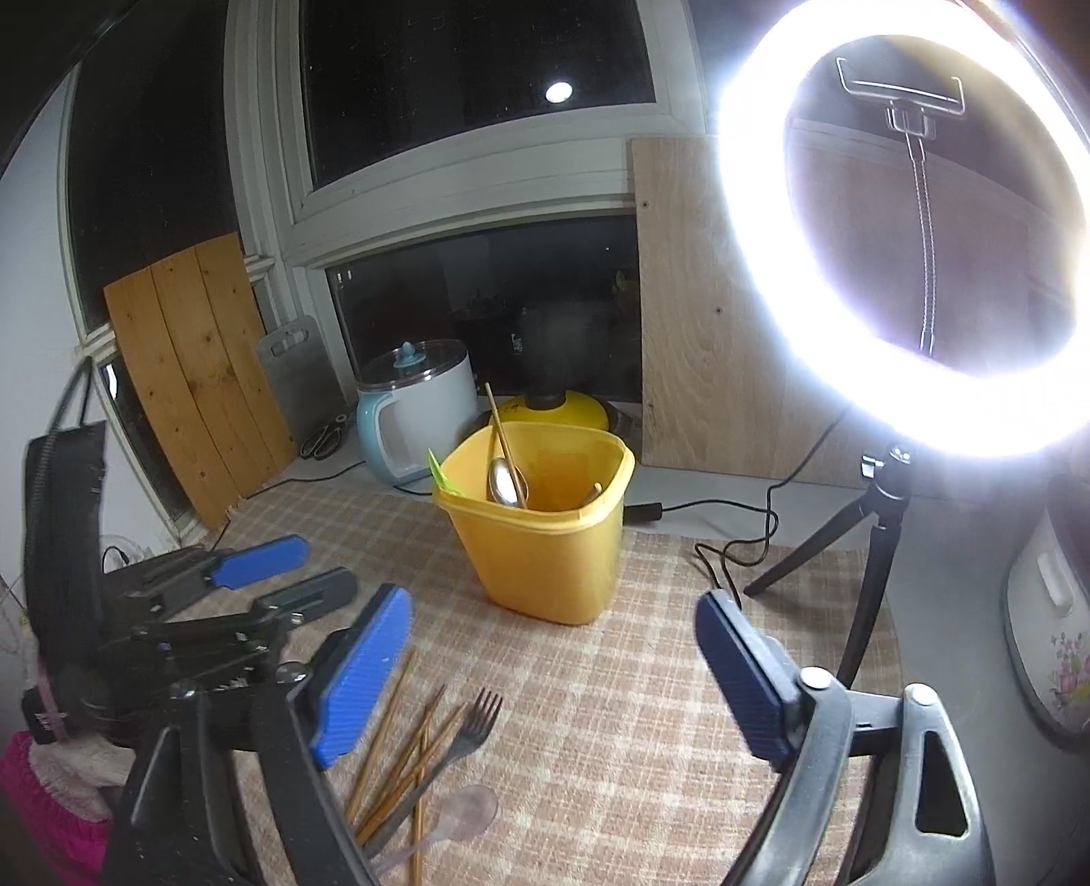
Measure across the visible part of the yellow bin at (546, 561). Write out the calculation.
Physical span ≈ 16.8 cm
Edge pixels: (513, 609), (542, 423)
Apparent span = √((542 - 513)² + (609 - 423)²) = 188 px
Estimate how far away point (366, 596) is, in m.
0.405
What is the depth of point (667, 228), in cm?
38.9
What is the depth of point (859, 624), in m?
0.219
